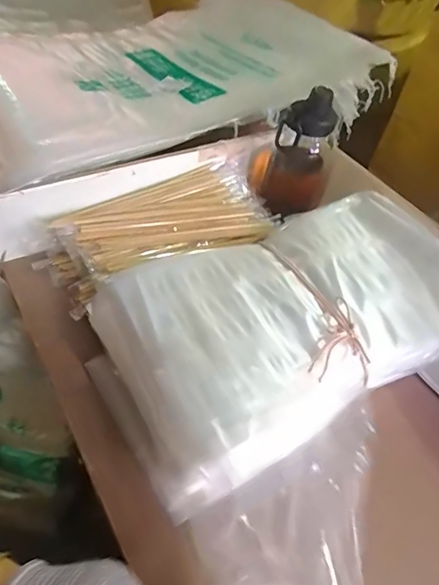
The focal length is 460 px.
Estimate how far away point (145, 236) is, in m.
0.601
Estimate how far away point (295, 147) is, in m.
0.597
